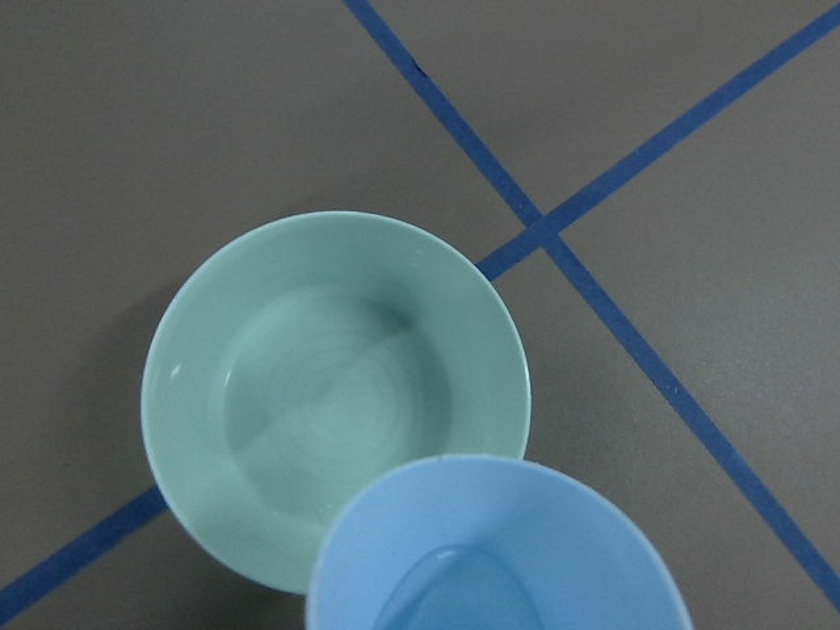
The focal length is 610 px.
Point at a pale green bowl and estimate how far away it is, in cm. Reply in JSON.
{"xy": [336, 348], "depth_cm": 23.3}
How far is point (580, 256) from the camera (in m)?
0.265
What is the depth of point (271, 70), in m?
0.268
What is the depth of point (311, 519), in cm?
21.3
